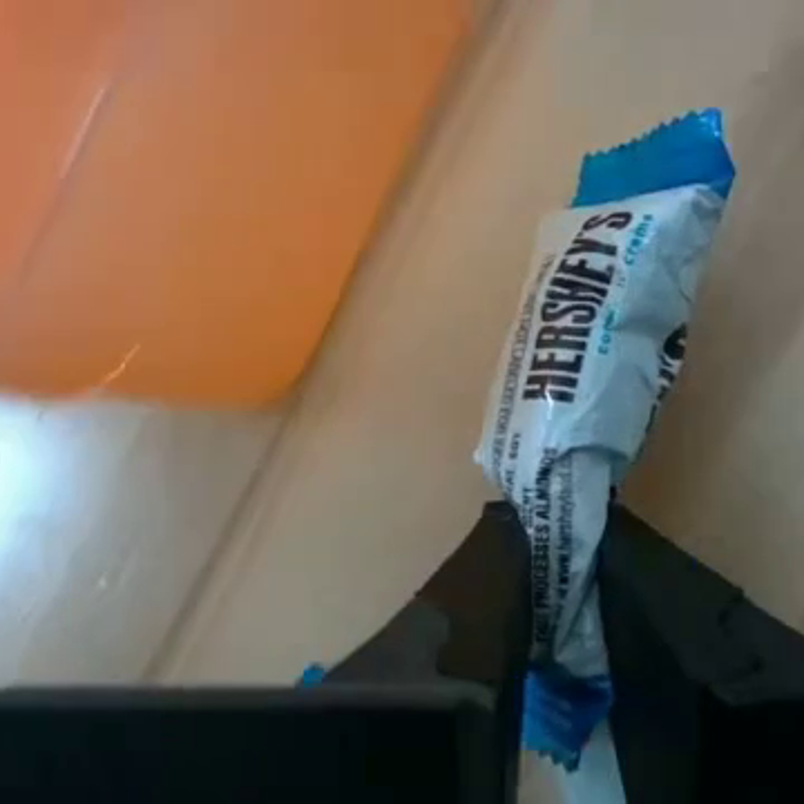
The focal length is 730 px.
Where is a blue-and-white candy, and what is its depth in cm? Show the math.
Location: (595, 342)
Edge pixels: (491, 405), (643, 441)
Size in the image = √((643 − 491)² + (441 − 405)²) = 156 px
Actual size ≈ 2.2 cm
Depth = focal length × actual size ÷ size in the image = 730 × 2.2 ÷ 156 = 10.3 cm
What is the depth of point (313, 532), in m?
0.140
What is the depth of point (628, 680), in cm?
8.2
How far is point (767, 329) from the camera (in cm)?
12.2
